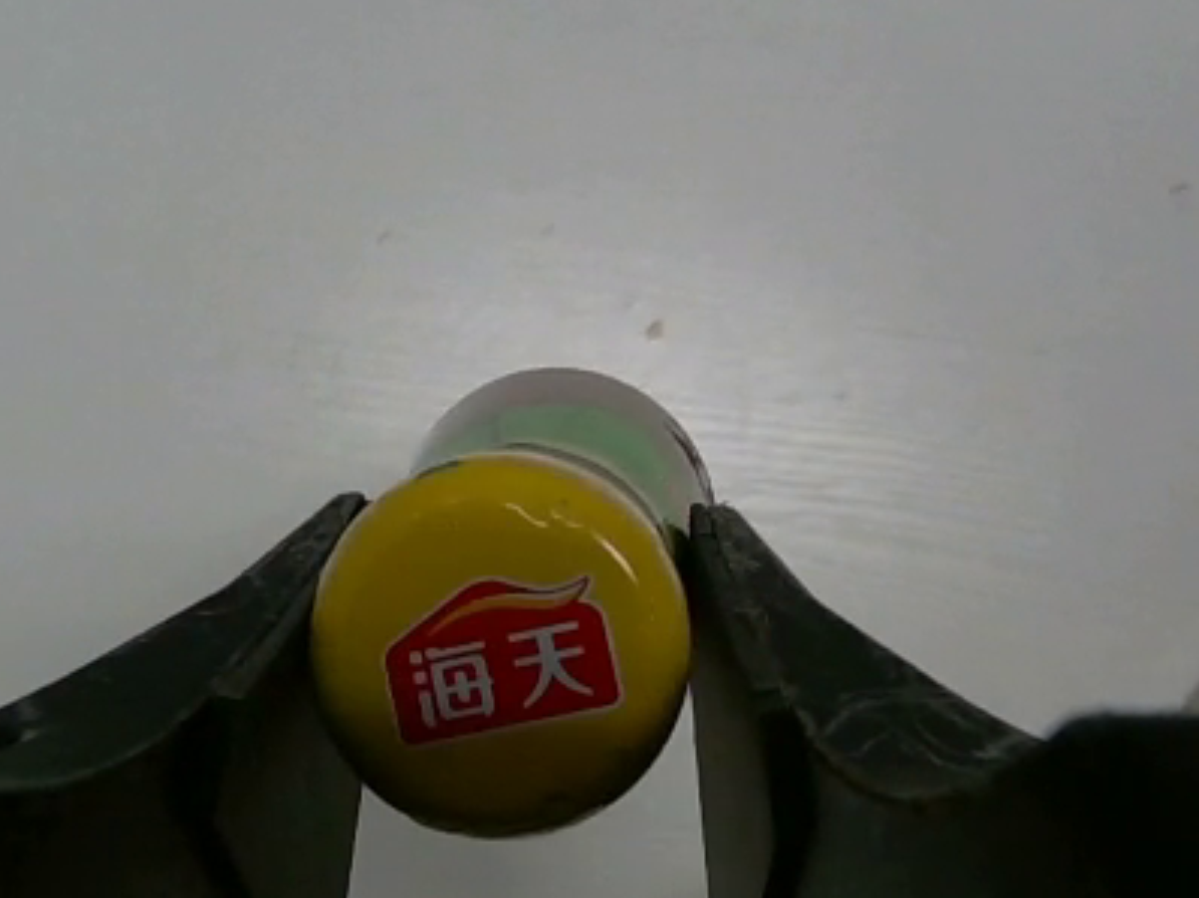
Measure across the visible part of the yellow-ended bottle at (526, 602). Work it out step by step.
Physical size ≈ 3.1 cm
Edges: (324, 578), (688, 622)
Size in pixels = √((688 − 324)² + (622 − 578)²) = 367 px
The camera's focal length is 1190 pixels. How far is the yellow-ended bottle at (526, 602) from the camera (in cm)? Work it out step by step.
Depth = focal length × physical size / size in pixels = 1190 × 3.1 / 367 = 10.1 cm
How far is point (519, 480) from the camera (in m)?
0.103
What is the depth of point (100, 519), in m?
0.371
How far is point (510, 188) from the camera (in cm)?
39.3
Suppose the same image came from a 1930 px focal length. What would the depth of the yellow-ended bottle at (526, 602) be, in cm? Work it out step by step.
Depth = focal length × physical size / size in pixels = 1930 × 3.1 / 367 = 16.3 cm
